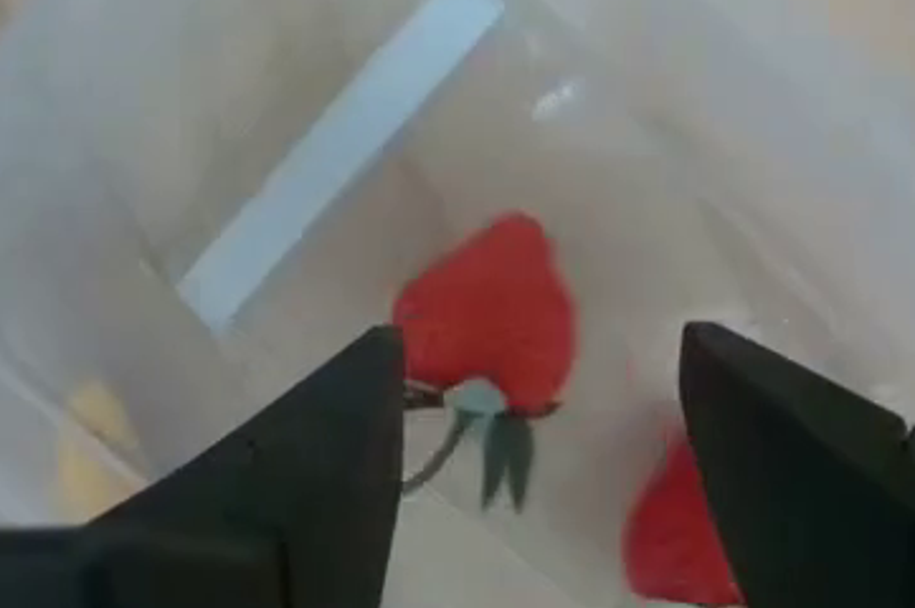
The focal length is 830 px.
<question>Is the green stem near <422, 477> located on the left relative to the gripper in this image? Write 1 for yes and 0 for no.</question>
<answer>1</answer>
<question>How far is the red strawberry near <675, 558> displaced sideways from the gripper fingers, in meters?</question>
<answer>Right 0.027 m.</answer>
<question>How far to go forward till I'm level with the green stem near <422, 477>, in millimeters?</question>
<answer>About 44 mm.</answer>
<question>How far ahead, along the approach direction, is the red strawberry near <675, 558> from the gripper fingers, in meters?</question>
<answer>About 0.020 m.</answer>
